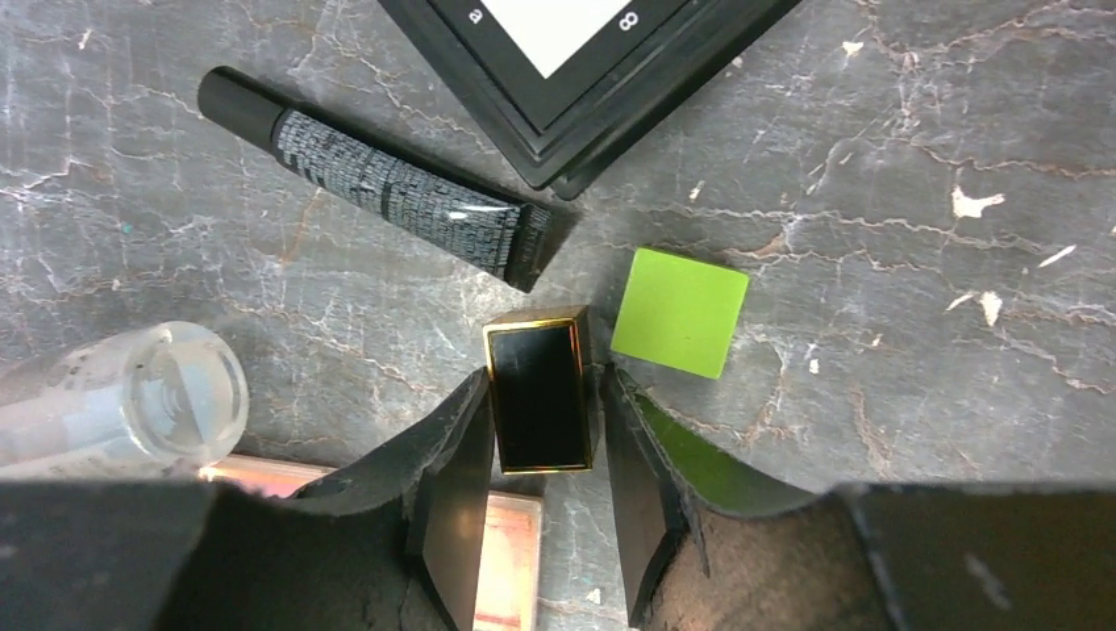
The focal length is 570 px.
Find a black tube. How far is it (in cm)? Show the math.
Location: (383, 197)
Opposite edges: (201, 83), (540, 252)
Apparent size = √((540 - 201)² + (252 - 83)²) = 379 px
True size ≈ 9.7 cm
Distance from the camera = focal length · true size / apparent size = 570 · 9.7 / 379 = 14.6 cm
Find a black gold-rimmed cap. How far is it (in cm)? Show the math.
Location: (537, 396)
Opposite edges: (534, 311), (551, 472)
Apparent size = √((551 - 534)² + (472 - 311)²) = 162 px
True size ≈ 3.9 cm
Distance from the camera = focal length · true size / apparent size = 570 · 3.9 / 162 = 13.7 cm
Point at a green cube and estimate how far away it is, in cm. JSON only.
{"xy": [679, 312], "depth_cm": 12.3}
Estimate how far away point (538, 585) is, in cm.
16.7
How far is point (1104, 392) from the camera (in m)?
0.134
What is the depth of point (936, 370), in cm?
13.9
